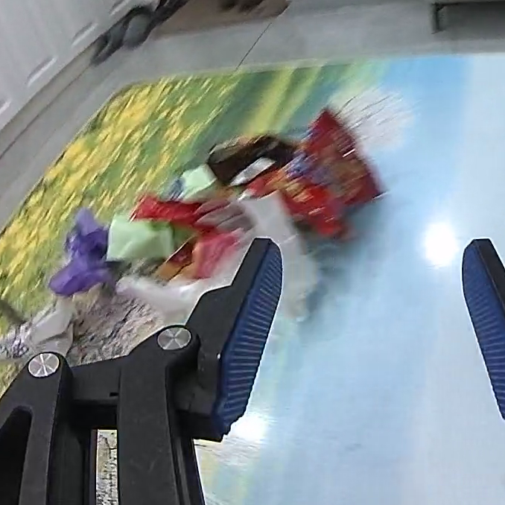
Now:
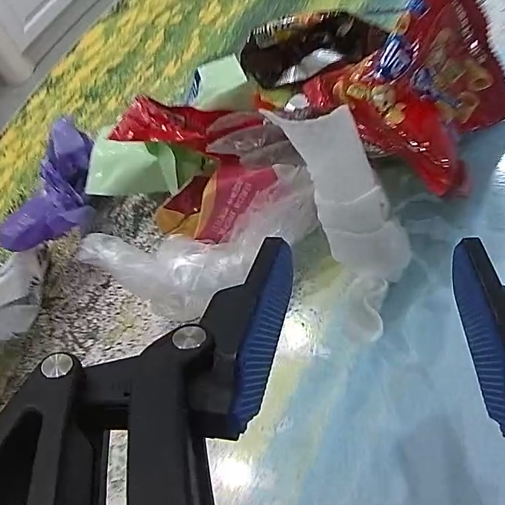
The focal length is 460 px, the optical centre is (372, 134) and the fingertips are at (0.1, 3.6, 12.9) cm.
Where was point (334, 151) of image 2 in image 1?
[271, 219]
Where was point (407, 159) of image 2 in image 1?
[313, 223]
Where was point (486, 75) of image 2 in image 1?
[361, 170]
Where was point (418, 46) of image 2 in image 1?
[316, 155]
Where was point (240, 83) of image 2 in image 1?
[209, 183]
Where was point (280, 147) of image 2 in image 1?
[240, 218]
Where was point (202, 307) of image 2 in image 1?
[190, 310]
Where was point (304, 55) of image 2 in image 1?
[248, 163]
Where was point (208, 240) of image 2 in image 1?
[200, 277]
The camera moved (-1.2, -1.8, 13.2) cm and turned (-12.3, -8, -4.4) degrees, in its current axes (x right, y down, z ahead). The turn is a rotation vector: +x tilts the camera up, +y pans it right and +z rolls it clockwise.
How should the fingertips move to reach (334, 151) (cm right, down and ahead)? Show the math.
Match in image 1: (271, 219)
Lens distortion: too large to triangulate
Depth by eye ≈ 14.7 cm
Right of the camera = (x - centre x) · depth / focal length = (334 - 372) · 14.7 / 460 = -1.2 cm
Down from the camera = (y - centre y) · depth / focal length = (151 - 134) · 14.7 / 460 = 0.5 cm
Offset = (right, down, depth) - fingertips = (-1.2, 0.5, 14.7) - (0.1, 3.6, 12.9) = (-1.3, -3.1, 1.8) cm
If I closed now, would that point be between the fingertips? no
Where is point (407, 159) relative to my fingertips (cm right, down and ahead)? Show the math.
Match in image 1: (313, 223)
Lens distortion: small
With the camera's turn undone = (313, 223) rotated by (12.3, 8, 4.4) degrees = (375, 121)
Parallax in y = 121 - 159 = -38 px
Pixels from centre = 121 - 134 = -13 px
Depth = (focal length · move down - pixels from centre · move ahead) / parallax = (460 · (-1.8) - (-13) · 13.2) / (-38) = (-828 - (-171.6)) / (-38) = -656.4 / (-38) = 17.3 cm
Right of the camera = (x - centre x) · depth / focal length = (407 - 372) · 17.3 / 460 = 1.3 cm
Down from the camera = (y - centre y) · depth / focal length = (159 - 134) · 17.3 / 460 = 0.9 cm
Offset = (right, down, depth) - fingertips = (1.3, 0.9, 17.3) - (0.1, 3.6, 12.9) = (1.2, -2.7, 4.4) cm
If I closed now, would that point be between the fingertips? no
